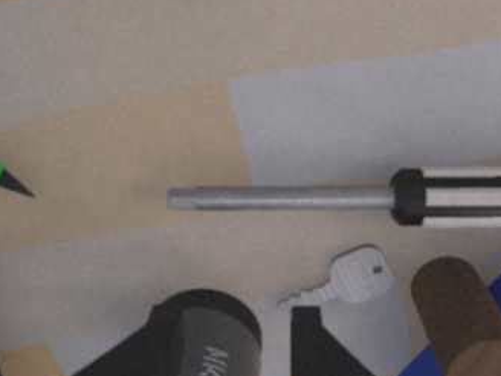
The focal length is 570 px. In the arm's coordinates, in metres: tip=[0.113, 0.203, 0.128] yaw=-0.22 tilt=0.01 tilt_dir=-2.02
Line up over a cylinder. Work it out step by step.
Cylinder: pixel (469, 335)
Going straight down, the gripper lands at: (252, 210)
Gap right in the image ≈ 0.074 m
Gap up in the image ≈ -0.027 m
Image right, in the arm's axes = (cos(yaw), sin(yaw)) = (cos(-0.22), sin(-0.22)) = (0.976, -0.218)
Image up, in the arm's axes = (-sin(yaw), cos(yaw)) = (0.218, 0.976)
Move = gap right × image right + gap up × image up = 0.074 × (0.976, -0.218) + (-0.027) × (0.218, 0.976) = (0.066, -0.042) m
Goal = tip + move = (0.113, 0.203) + (0.066, -0.042) = (0.179, 0.161) m
Length of the move = √(0.066² + (-0.042)²) = 0.078 m
Lined up before the move (within 0.02 m)? 0.078 ≥ 0.02, so no
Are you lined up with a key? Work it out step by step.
Key: pixel (347, 280)
Going straight down, the gripper lands at: (252, 210)
Gap right in the image ≈ 0.039 m
Gap up in the image ≈ -0.035 m
Image right, in the arm's axes = (cos(yaw), sin(yaw)) = (cos(-0.22), sin(-0.22)) = (0.976, -0.218)
Image up, in the arm's axes = (-sin(yaw), cos(yaw)) = (0.218, 0.976)
Move = gap right × image right + gap up × image up = 0.039 × (0.976, -0.218) + (-0.035) × (0.218, 0.976) = (0.030, -0.043) m
Goal = tip + move = (0.113, 0.203) + (0.030, -0.043) = (0.143, 0.160) m
Length of the move = √(0.030² + (-0.043)²) = 0.052 m
Lined up (within 0.02 m)? 0.052 ≥ 0.02, so no
